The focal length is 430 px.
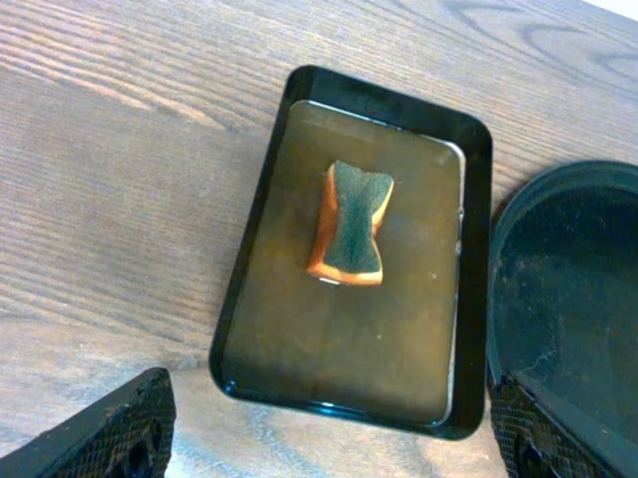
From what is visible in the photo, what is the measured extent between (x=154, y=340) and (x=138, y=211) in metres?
0.098

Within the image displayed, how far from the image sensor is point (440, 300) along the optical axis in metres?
0.352

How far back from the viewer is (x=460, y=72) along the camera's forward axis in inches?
17.86

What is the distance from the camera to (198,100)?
14.79 inches

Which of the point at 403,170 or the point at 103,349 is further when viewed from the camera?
the point at 403,170

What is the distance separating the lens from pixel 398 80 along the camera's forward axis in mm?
431

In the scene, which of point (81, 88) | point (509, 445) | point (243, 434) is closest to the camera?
point (509, 445)

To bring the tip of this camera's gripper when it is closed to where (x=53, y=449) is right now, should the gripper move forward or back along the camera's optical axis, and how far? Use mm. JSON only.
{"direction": "back", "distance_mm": 34}

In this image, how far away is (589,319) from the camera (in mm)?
373

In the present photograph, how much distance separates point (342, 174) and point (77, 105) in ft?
0.721

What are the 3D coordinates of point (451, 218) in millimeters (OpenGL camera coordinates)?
(119, 18, -383)

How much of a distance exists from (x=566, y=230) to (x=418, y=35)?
0.255m

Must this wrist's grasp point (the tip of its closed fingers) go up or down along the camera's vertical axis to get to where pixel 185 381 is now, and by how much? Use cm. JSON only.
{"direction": "down", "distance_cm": 6.2}

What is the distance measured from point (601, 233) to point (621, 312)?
0.079 meters

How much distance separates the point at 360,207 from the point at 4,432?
271 millimetres

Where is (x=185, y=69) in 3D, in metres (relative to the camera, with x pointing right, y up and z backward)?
(-0.118, 0.150, -0.385)

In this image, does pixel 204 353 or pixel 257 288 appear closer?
pixel 204 353

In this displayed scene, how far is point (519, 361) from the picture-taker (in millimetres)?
344

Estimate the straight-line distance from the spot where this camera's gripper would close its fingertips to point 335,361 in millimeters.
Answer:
229

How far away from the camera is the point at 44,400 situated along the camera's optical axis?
0.896ft

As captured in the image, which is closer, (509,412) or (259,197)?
(509,412)

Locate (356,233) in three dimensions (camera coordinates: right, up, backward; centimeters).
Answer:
(2.9, 0.5, -32.4)

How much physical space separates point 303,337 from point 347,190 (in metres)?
0.117

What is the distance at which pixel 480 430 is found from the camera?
0.321 meters

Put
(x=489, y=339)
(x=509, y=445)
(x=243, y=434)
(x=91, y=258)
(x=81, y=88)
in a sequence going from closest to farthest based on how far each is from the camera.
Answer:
1. (x=509, y=445)
2. (x=243, y=434)
3. (x=91, y=258)
4. (x=489, y=339)
5. (x=81, y=88)

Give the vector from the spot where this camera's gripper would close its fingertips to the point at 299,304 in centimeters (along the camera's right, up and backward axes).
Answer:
(-1.7, -1.6, -23.2)

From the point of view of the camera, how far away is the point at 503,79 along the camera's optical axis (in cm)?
46.4
